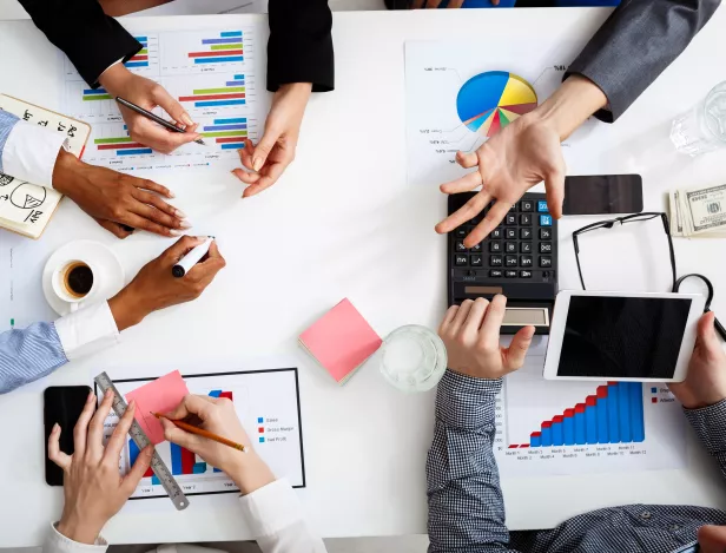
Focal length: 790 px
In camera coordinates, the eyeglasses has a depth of 103.4 centimetres.
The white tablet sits 99.6 centimetres from the camera.
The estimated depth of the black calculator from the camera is 101.3 centimetres.
